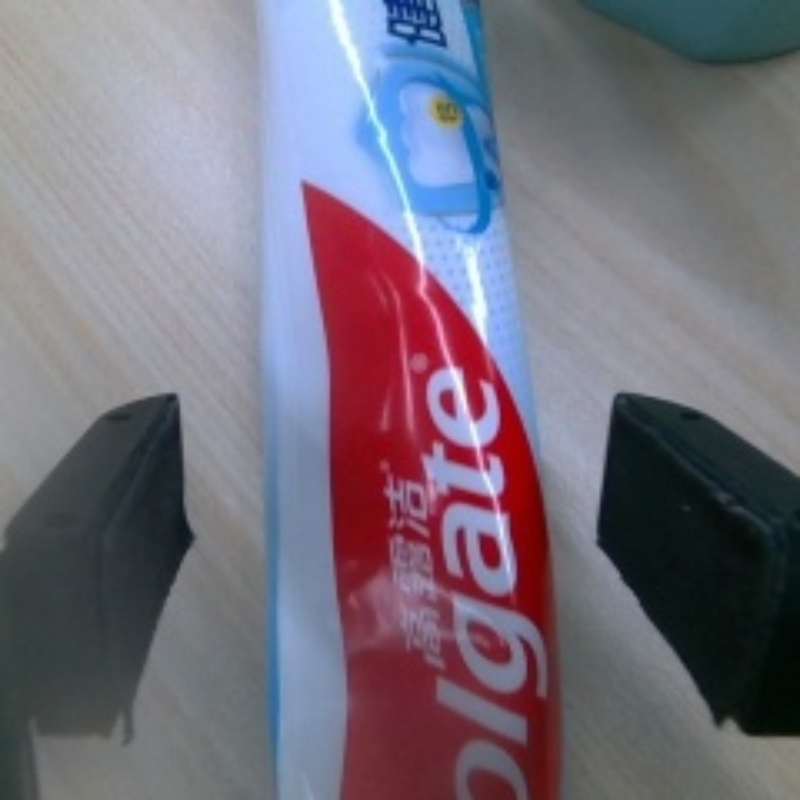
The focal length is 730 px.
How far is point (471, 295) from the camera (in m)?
0.103
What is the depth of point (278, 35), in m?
0.118
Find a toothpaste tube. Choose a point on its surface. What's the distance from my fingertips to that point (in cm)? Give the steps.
Where the fingertips would meet: at (386, 441), depth ≈ 11.2 cm
Toothpaste tube: at (415, 691), depth ≈ 9.6 cm
Ahead = object depth − fingertip depth = 9.6 − 11.2 = -1.6 cm
Right of the fingertips ≈ 0.3 cm
Down from the fingertips ≈ 3.3 cm
Distance = √(ahead² + right² + down²) = √((-1.6)² + 0.3² + 3.3²) = 3.7 cm
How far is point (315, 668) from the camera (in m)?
0.103
